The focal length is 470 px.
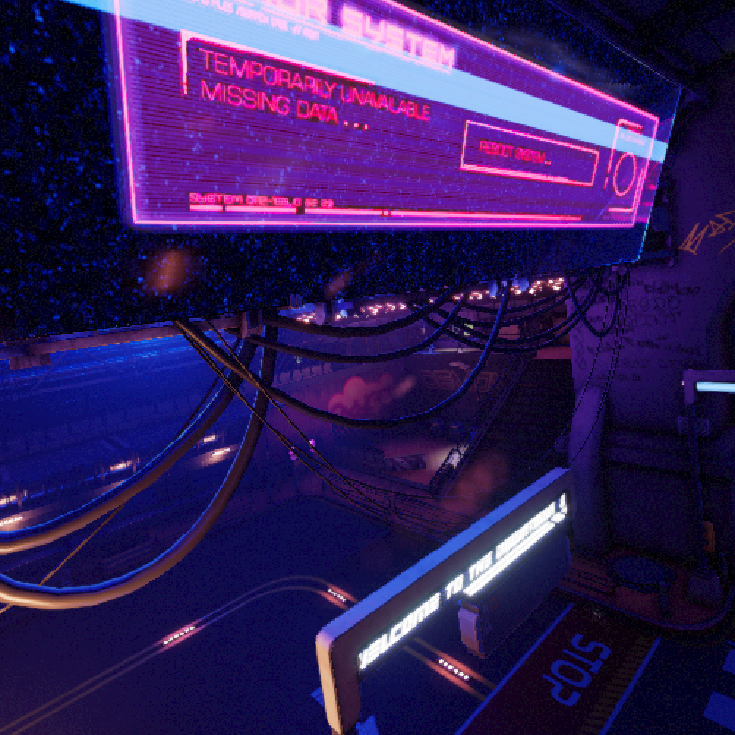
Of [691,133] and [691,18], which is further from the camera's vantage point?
[691,133]

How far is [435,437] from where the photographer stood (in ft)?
114

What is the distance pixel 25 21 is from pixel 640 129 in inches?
459

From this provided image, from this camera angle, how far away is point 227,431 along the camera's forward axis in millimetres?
29258

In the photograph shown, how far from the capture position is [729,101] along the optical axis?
13333 millimetres

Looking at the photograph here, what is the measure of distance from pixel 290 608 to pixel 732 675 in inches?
532

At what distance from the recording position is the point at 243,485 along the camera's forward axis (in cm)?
2989

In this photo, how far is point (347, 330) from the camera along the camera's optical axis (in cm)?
671

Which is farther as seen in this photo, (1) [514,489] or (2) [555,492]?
(1) [514,489]

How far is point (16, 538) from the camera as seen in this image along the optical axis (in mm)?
4684

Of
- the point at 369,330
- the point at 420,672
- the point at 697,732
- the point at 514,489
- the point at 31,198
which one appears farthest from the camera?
the point at 514,489

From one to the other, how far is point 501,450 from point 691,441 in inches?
458

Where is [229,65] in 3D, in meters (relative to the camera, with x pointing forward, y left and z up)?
(4.31, 1.31, 2.87)

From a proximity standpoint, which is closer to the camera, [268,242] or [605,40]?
[268,242]

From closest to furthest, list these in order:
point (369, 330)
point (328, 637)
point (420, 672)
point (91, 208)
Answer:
point (91, 208)
point (328, 637)
point (369, 330)
point (420, 672)

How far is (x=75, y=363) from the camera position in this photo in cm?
2273

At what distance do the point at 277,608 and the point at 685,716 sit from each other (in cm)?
1276

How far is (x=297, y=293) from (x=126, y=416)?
23.4 m

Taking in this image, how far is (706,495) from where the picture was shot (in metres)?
15.7

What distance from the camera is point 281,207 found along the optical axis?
203 inches

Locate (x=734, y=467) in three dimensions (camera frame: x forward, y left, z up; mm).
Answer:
(14734, -11561, -3121)

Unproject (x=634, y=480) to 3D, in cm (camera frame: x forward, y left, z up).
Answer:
(1745, -992, -416)

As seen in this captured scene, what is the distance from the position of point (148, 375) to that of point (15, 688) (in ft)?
46.7
